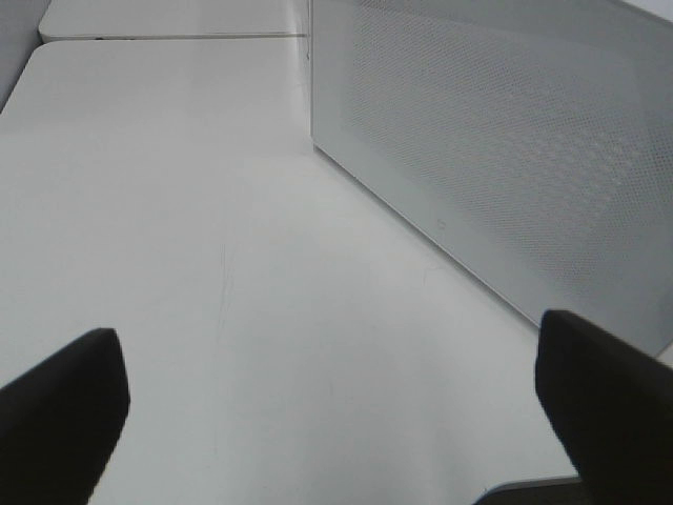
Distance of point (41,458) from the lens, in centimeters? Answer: 9
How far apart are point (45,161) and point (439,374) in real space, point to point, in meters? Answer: 0.43
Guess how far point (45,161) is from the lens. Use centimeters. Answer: 53
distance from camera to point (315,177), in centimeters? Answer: 52
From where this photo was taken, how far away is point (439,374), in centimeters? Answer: 38
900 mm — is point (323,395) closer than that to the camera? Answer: yes
